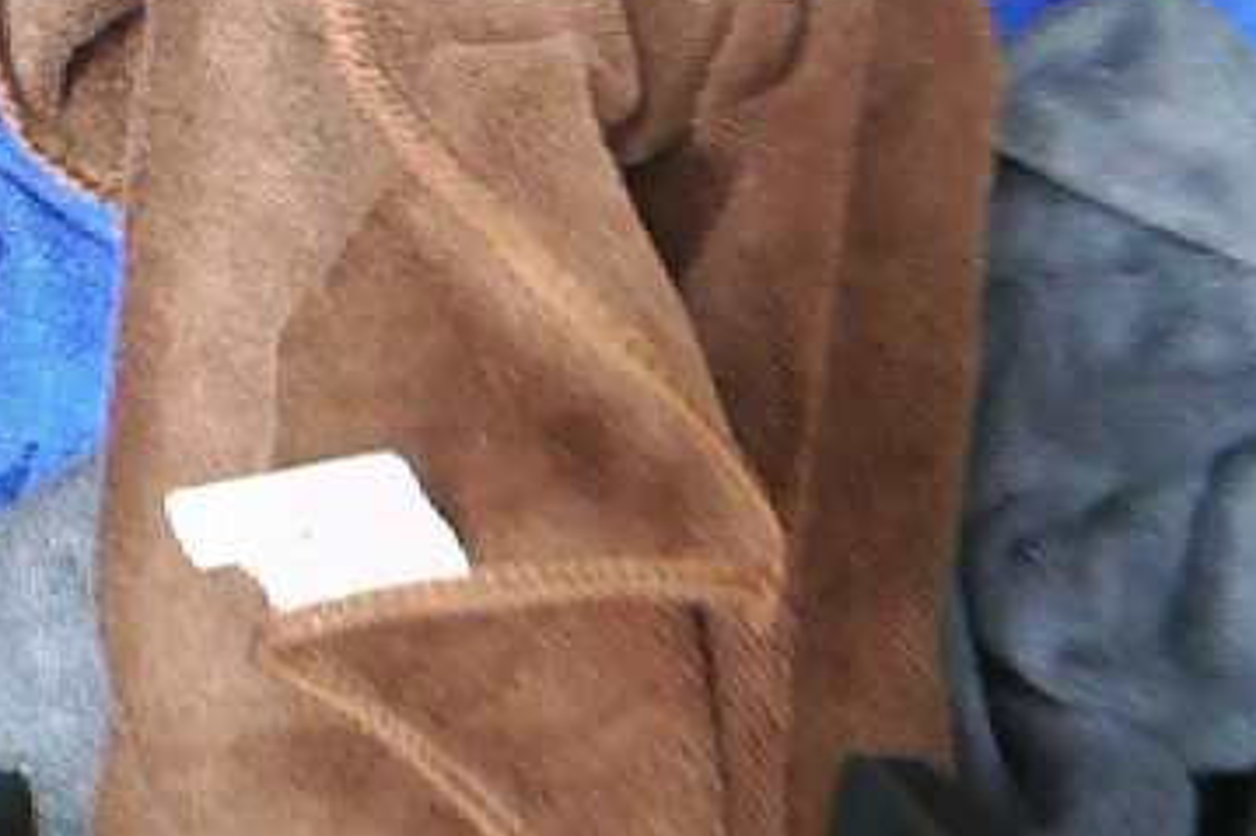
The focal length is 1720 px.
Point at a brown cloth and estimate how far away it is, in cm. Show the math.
Position in the image: (505, 36)
Endpoints: (110, 510), (953, 510)
Apparent size = 953 - 110 = 843 px
Real size: about 11.4 cm
Depth = focal length * real size / apparent size = 1720 * 11.4 / 843 = 23.3 cm
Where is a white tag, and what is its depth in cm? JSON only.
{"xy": [348, 526], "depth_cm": 20.9}
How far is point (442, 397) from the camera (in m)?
0.220
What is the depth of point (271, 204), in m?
0.241
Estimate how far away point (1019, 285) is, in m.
0.260
